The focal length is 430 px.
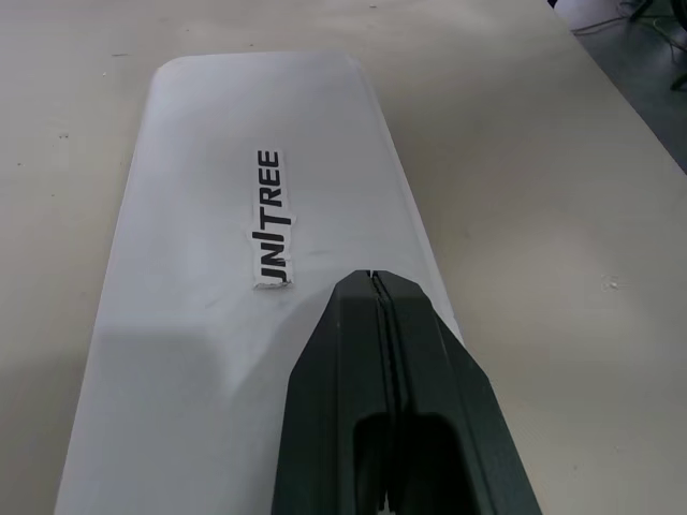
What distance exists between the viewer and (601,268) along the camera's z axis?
0.142 metres

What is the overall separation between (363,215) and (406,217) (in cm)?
1.4

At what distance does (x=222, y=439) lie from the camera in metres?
0.086

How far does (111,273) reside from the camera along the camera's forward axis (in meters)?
0.108

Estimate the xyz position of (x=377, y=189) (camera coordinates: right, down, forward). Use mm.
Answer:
(11, -22, 131)

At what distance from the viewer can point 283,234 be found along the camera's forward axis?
115 millimetres

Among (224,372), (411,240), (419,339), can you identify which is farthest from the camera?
(411,240)

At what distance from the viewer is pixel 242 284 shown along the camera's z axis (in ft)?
0.346

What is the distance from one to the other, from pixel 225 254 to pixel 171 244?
0.016 m

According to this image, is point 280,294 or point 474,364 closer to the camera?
point 474,364

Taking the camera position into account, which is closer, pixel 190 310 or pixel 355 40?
pixel 190 310

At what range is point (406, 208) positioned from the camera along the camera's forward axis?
130 millimetres

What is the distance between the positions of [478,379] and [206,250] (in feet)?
0.249

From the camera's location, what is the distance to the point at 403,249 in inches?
4.73

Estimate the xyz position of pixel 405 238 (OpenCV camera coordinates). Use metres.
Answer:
(0.018, -0.006, 0.123)

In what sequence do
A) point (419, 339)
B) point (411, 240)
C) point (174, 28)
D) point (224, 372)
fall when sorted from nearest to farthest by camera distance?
point (419, 339), point (224, 372), point (411, 240), point (174, 28)

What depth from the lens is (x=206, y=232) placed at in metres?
0.115

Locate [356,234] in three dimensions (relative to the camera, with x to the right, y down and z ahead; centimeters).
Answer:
(0.4, -0.7, 11.8)

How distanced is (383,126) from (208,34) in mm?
106

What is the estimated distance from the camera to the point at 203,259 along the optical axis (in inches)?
4.34

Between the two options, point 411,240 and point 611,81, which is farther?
point 611,81
